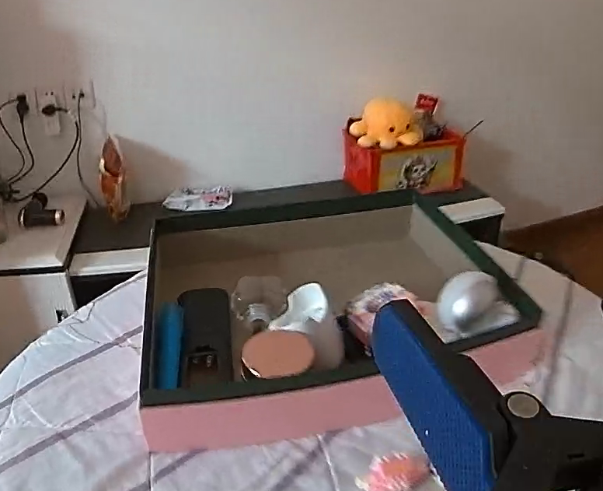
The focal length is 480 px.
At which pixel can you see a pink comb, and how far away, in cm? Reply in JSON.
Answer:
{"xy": [396, 475], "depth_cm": 25.6}

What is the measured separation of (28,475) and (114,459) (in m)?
0.057

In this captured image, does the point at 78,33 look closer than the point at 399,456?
No

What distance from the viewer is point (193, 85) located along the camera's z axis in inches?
49.51

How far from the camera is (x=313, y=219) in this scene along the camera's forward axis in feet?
1.607

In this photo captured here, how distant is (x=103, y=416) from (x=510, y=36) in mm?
1693

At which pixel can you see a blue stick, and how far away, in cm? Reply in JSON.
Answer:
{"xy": [171, 346], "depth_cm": 33.0}

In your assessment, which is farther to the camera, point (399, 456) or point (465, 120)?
point (465, 120)

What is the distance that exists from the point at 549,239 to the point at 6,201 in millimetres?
2067

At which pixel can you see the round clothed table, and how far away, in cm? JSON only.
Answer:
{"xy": [58, 471], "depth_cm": 25.1}

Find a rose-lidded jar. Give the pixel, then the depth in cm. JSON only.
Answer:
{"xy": [280, 354], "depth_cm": 29.5}

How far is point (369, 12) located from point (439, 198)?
57.8cm

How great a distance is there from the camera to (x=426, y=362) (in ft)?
0.306

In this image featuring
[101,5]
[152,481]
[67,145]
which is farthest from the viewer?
[67,145]

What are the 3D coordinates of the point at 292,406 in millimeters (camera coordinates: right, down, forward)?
(-1, 98, 283)

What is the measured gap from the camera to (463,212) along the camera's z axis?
1284mm

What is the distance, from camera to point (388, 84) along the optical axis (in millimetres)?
1421

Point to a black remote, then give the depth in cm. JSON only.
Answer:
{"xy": [206, 331], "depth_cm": 36.9}

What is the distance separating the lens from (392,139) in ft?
4.170

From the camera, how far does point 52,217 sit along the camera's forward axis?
1.125 m

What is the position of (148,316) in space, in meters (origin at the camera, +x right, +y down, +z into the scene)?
(-0.108, 0.053, 0.331)

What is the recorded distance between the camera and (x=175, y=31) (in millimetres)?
1174
